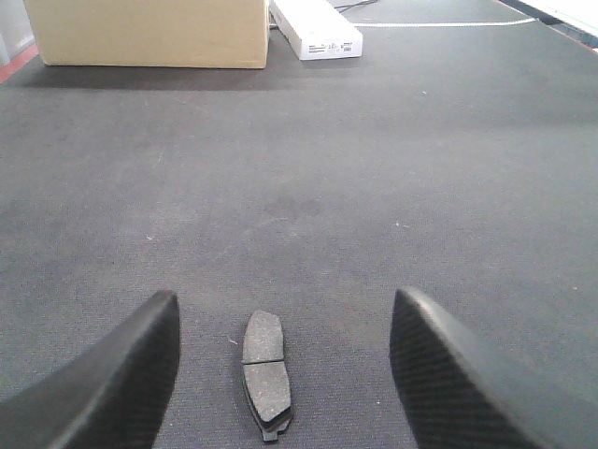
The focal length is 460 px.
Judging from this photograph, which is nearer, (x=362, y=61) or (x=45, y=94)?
(x=45, y=94)

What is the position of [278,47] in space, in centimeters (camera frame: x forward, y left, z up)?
(107.6, 2.1, 36.7)

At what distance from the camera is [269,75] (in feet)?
3.029

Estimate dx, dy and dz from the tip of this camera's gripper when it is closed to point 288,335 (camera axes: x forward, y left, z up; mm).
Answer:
(278, 0, -83)

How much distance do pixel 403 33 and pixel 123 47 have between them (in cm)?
67.5

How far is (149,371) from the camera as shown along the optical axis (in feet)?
0.306

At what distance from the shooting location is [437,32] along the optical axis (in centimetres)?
117.8

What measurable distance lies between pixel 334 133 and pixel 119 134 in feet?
1.090

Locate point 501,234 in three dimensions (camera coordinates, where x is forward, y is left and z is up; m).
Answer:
(0.511, -0.235, -0.033)

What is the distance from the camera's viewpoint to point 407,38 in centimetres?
113.2

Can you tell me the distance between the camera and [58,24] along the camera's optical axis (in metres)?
0.907

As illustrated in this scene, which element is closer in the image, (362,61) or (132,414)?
(132,414)

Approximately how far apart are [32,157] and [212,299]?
394 mm

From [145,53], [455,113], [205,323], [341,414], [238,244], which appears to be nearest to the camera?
[341,414]

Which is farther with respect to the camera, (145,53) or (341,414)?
(145,53)

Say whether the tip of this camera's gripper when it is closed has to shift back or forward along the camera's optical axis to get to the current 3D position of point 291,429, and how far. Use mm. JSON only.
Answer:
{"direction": "forward", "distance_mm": 211}

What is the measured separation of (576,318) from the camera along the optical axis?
414 millimetres

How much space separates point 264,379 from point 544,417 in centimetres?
30.7

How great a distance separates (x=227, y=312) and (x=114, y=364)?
1.137 ft

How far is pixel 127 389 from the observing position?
0.265 ft

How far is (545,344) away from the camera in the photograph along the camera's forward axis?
0.391m

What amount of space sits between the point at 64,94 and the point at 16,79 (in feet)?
0.472

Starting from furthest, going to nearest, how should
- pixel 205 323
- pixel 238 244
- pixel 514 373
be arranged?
pixel 238 244 → pixel 205 323 → pixel 514 373

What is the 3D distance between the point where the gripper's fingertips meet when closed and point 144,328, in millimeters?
40

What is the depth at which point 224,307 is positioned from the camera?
424 millimetres

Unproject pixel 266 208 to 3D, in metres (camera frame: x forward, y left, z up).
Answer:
(0.552, 0.025, -0.004)

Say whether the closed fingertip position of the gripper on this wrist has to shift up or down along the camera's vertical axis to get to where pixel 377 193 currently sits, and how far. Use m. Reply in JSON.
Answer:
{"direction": "up", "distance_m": 0.044}
